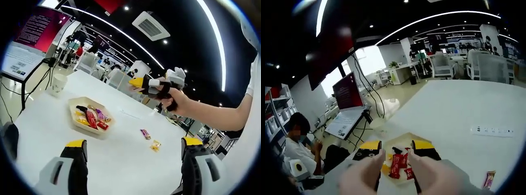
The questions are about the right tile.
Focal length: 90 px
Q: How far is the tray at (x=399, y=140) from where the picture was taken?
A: 33.5 centimeters
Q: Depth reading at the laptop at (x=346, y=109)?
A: 59.1 centimeters
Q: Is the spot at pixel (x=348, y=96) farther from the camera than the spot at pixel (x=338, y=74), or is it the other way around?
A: The spot at pixel (x=338, y=74)
